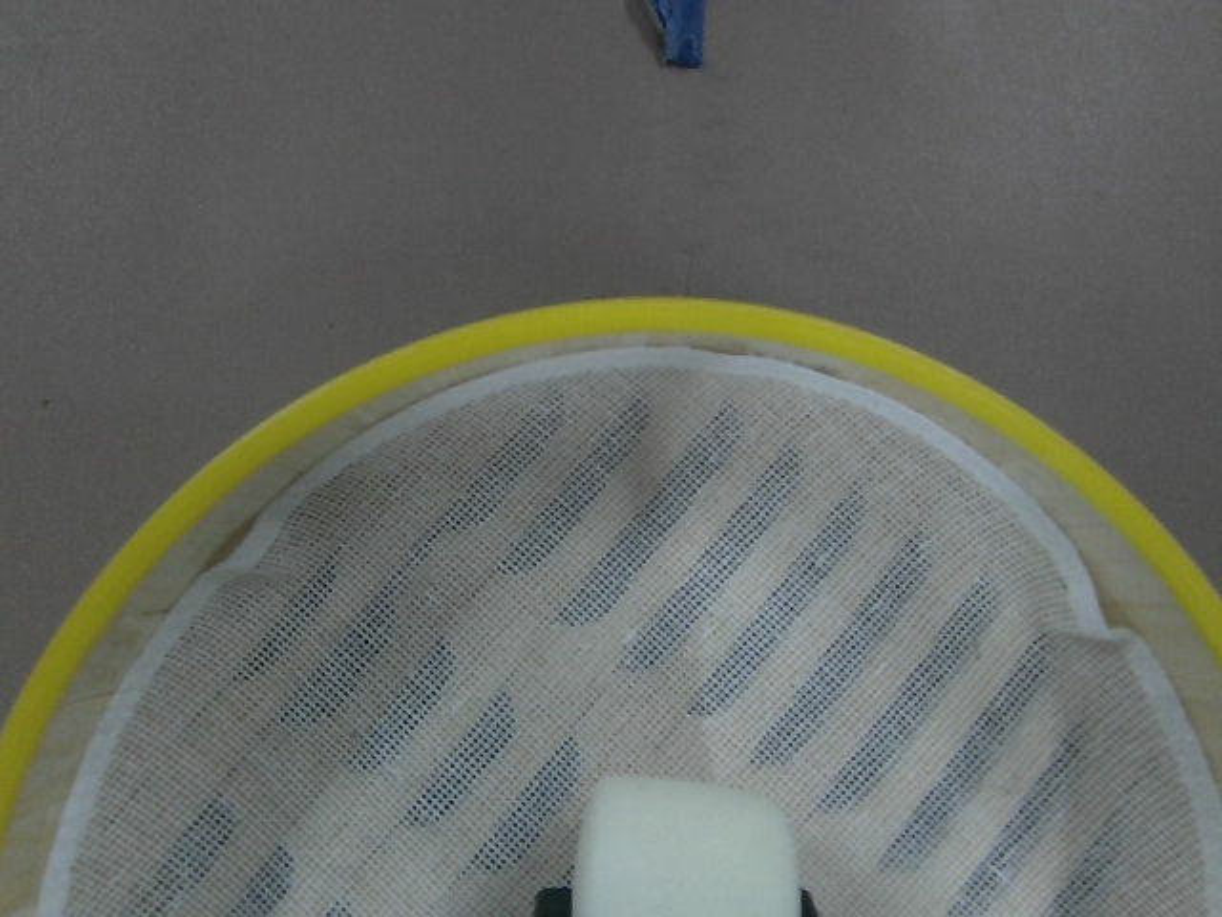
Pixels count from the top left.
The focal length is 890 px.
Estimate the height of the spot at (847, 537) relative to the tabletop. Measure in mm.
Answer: Its height is 27 millimetres.
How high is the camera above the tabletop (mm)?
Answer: It's 205 millimetres up.
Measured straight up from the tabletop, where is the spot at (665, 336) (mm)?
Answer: Its height is 57 millimetres.
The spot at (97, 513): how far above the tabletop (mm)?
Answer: Its height is 0 millimetres.
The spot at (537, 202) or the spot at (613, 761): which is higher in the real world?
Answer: It's the spot at (613, 761).
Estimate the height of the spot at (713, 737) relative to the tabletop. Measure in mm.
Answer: It's 24 millimetres up.
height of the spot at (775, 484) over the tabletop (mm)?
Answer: It's 28 millimetres up.
